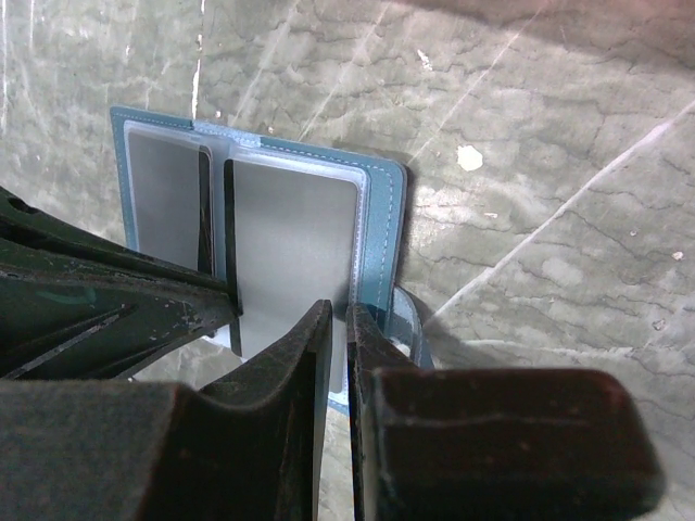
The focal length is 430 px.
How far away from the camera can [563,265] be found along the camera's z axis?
114 mm

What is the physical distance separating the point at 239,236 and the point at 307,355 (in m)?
0.091

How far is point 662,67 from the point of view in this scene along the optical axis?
3.57 inches

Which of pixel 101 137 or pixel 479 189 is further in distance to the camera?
pixel 101 137

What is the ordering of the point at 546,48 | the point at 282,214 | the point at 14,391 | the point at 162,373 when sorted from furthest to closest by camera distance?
1. the point at 162,373
2. the point at 282,214
3. the point at 546,48
4. the point at 14,391

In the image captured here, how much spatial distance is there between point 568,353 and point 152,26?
200 millimetres

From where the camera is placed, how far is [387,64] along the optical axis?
125 millimetres

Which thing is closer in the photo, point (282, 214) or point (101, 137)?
point (282, 214)

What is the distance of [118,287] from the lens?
14.4 centimetres

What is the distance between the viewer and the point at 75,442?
3.1 cm

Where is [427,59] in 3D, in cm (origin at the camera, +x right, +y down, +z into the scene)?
(2.0, -5.5, 11.8)

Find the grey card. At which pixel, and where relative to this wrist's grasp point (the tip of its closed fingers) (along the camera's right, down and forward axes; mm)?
(293,244), offset (-20, -22, 9)

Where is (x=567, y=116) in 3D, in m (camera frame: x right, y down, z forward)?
(0.052, -0.034, 0.103)

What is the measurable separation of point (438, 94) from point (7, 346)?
15.0 cm

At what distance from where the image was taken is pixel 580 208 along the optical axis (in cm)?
10.8

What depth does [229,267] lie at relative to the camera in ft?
0.592

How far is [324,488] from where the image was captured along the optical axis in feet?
0.669

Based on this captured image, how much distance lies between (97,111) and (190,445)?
24.1cm
